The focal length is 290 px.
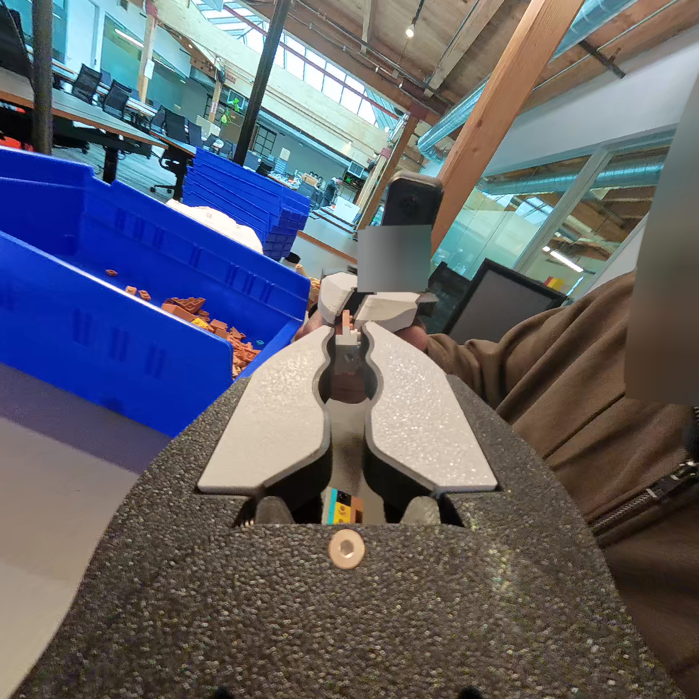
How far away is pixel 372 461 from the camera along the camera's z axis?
0.07 metres

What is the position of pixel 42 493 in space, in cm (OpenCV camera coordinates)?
(-16.3, 7.6, 15.5)

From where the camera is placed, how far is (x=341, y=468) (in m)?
0.27

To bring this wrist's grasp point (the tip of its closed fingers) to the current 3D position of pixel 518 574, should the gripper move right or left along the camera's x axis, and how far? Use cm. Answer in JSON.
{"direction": "right", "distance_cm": 2.8}

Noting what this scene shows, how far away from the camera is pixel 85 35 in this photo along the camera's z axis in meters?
4.46

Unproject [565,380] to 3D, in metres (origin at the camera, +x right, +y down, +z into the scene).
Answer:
(0.220, 0.031, 0.298)

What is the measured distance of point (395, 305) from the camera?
0.17 meters

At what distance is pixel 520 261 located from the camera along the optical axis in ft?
9.45

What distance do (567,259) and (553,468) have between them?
473.5 cm

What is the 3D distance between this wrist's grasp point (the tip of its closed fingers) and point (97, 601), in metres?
0.12

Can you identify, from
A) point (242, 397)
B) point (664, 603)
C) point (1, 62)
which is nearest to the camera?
point (242, 397)

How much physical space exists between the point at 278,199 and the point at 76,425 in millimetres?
770

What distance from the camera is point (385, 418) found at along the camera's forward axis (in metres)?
0.08

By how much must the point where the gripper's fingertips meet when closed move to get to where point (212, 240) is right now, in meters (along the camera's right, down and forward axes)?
(-0.161, -0.119, 0.202)

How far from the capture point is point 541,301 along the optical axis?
846 millimetres

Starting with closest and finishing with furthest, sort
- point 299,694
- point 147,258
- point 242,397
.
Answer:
point 299,694 → point 242,397 → point 147,258

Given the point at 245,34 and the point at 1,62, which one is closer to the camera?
the point at 1,62

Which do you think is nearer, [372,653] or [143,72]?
[372,653]

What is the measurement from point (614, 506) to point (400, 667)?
0.890 ft

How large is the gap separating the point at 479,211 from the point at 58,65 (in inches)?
231.38

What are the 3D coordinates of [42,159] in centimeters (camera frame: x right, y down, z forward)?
(-29.8, -18.4, 28.4)

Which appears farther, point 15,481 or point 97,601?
point 15,481

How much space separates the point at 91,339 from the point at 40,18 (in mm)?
639

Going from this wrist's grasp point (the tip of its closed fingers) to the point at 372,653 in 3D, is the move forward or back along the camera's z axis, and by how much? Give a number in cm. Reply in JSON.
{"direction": "back", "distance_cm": 10.5}

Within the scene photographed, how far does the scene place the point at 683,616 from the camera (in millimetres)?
166

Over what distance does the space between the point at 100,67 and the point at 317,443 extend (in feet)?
24.69

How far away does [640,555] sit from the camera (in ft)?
0.63
